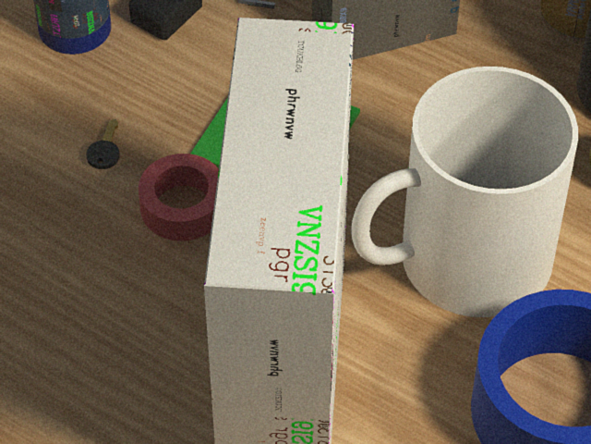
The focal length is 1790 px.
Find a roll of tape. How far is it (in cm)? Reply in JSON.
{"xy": [174, 177], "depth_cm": 107.0}
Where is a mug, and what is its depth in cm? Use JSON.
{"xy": [465, 223], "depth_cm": 95.5}
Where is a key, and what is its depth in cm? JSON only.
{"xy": [104, 149], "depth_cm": 109.0}
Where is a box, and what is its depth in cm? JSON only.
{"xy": [280, 233], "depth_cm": 81.1}
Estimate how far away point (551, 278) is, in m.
1.037
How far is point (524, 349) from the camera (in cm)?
99.5
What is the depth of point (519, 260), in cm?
98.2
